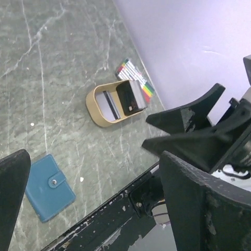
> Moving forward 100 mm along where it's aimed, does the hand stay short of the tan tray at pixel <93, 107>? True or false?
true
